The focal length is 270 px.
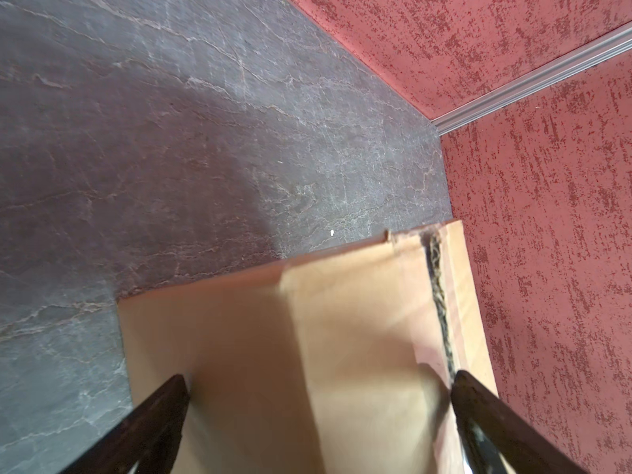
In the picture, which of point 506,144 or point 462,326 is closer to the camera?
point 462,326

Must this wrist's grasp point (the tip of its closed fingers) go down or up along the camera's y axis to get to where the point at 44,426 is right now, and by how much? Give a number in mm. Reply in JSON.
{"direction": "down", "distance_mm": 40}

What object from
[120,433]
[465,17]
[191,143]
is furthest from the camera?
[465,17]

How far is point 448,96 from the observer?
0.625 metres

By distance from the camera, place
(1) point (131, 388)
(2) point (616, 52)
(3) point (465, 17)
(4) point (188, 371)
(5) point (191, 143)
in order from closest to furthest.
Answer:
(4) point (188, 371)
(1) point (131, 388)
(5) point (191, 143)
(3) point (465, 17)
(2) point (616, 52)

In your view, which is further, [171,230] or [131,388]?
[171,230]

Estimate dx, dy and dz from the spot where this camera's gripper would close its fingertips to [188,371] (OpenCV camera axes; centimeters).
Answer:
(-4.9, -0.2, 0.9)

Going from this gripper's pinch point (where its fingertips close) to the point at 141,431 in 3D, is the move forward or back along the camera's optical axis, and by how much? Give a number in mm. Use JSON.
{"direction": "back", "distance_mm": 22}

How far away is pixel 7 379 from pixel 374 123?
1.524ft

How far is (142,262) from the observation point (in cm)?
18.0

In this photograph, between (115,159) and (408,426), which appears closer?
(408,426)

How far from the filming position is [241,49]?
0.893 feet

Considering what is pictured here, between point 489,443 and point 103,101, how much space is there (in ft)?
0.858

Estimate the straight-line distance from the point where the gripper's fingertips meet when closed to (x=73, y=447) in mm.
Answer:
149

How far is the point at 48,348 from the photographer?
5.67 inches

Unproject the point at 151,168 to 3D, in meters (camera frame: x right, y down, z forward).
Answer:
(-0.119, -0.046, 0.195)

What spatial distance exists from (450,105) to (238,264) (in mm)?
675

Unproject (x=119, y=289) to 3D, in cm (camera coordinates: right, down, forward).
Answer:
(-12.3, 3.1, 17.0)

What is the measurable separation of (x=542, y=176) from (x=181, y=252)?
2.349 ft

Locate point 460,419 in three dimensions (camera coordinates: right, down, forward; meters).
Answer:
(0.049, 0.057, 0.089)

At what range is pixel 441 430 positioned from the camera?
9.3 cm

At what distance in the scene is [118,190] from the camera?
0.178m

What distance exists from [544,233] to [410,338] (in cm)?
66.4

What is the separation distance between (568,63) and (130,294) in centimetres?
81.5

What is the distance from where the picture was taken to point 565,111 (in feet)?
1.801

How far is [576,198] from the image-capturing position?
534mm

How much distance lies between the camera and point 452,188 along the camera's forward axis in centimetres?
70.6
